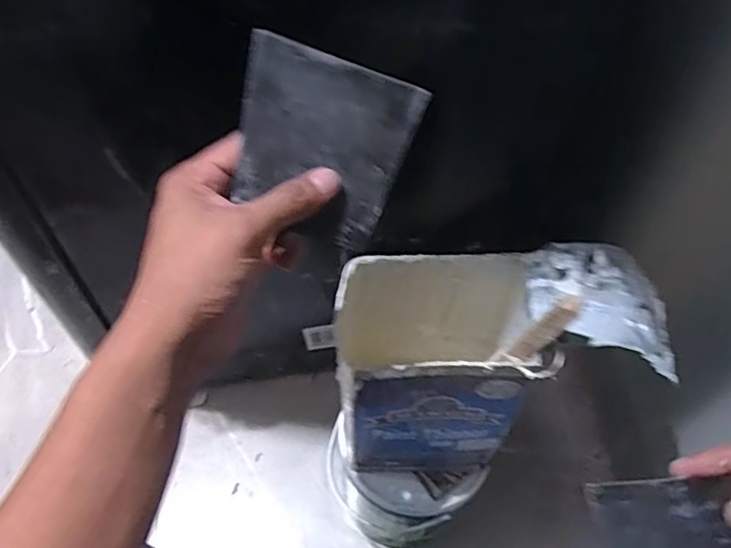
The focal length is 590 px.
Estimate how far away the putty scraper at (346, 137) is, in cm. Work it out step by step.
Endpoints: (406, 82), (338, 265)
Real size ≈ 10.9 cm
Size in pixels = √((406 − 338)² + (265 − 82)²) = 195 px
Distance from the camera = focal length × real size ÷ size in pixels = 590 × 10.9 ÷ 195 = 33.0 cm
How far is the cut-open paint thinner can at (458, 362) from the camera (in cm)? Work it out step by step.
Endpoints: (334, 307), (580, 307)
Real size ≈ 23.0 cm
Size in pixels = 580 − 334 = 246 px
Distance from the camera = focal length × real size ÷ size in pixels = 590 × 23.0 ÷ 246 = 55.2 cm
